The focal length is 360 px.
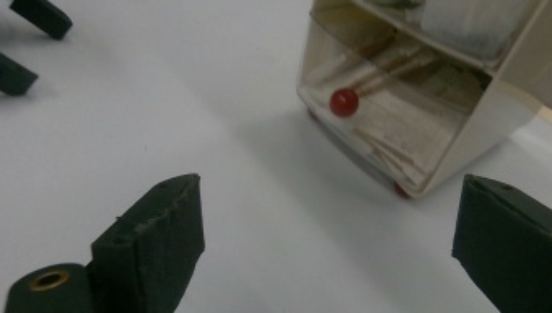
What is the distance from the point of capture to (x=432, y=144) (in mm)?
184

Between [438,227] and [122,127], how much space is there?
0.22 meters

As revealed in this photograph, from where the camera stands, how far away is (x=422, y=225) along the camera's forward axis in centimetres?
21.6

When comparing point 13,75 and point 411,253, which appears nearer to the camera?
point 411,253

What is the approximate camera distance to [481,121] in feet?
0.59

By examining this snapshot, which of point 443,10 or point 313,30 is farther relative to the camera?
point 313,30

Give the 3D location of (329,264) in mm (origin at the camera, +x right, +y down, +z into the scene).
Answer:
(30, 60, 191)

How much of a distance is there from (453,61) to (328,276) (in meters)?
0.12

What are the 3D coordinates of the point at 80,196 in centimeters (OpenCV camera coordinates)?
(-11.0, 2.3, 20.6)

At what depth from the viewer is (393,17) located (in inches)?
6.42

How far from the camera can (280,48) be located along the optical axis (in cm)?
35.9

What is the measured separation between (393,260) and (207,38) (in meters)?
0.27

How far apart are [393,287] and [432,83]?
109mm

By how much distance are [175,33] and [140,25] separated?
0.116 feet

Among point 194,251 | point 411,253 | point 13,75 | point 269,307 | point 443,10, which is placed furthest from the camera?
point 13,75

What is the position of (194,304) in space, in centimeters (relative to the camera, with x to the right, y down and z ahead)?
(-3.9, 7.1, 17.0)

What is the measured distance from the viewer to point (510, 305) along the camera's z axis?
0.07 m

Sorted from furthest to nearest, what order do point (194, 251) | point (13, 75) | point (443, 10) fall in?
point (13, 75), point (443, 10), point (194, 251)

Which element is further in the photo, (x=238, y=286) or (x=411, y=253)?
(x=411, y=253)

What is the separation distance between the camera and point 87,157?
228 mm

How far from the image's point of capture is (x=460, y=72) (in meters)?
0.16

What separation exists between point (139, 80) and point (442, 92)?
0.751ft

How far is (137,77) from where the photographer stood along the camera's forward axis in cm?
29.6
